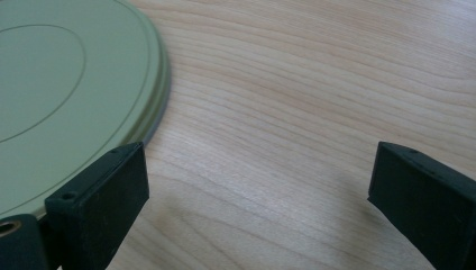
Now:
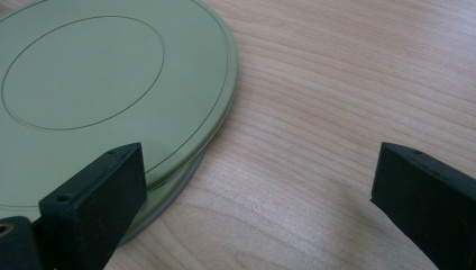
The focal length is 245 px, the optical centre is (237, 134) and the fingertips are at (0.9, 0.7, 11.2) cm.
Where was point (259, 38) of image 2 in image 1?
[216, 18]
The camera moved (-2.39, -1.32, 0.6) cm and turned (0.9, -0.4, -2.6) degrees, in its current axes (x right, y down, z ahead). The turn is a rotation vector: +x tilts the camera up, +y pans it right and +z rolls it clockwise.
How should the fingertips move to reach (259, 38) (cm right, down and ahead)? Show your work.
Match in image 1: (216, 18)
Lens distortion: small
With the camera's turn undone = (216, 18) rotated by (-0.9, 0.4, 2.6) degrees = (223, 22)
Parallax in x = 223 - 259 = -36 px
Pixels from centre = 223 - 237 = -14 px
Depth = (focal length × move right - pixels from centre × move ahead) / parallax = (245 × (-2.39) - (-14) × 0.6) / (-36) = (-585.55 - (-8.4)) / (-36) = -577.15 / (-36) = 16.0 cm
Right of the camera = (x - centre x) × depth / focal length = (259 - 237) × 16.0 / 245 = 1.4 cm
Down from the camera = (y - centre y) × depth / focal length = (38 - 134) × 16.0 / 245 = -6.3 cm
Offset = (right, down, depth) - fingertips = (1.4, -6.3, 16.0) - (0.9, 0.7, 11.2) = (0.5, -7.0, 4.8) cm
Would the fingertips close on that exact spot? no
